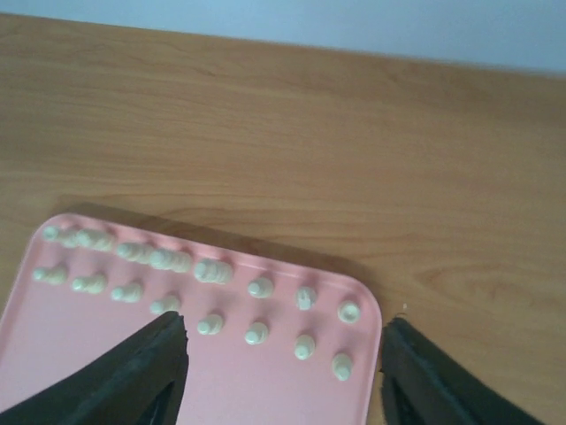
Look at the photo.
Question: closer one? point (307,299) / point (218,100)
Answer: point (307,299)

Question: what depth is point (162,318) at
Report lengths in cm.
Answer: 8.2

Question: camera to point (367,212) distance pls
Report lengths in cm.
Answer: 28.6

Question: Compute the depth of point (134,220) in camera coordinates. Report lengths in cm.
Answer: 31.0

